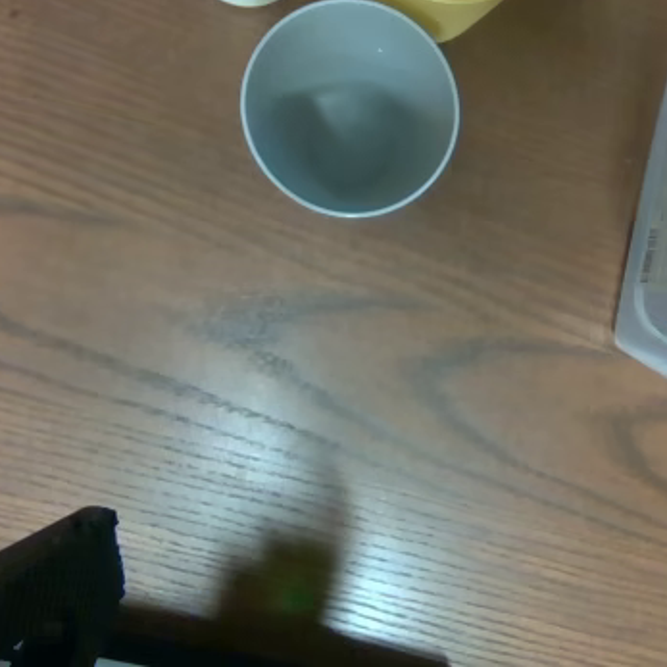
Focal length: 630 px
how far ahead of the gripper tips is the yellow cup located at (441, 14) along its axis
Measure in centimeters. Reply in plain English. I'd say 18.8 cm.
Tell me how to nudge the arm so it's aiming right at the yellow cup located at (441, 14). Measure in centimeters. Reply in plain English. Correction is 1.2 cm right and 7.3 cm up.
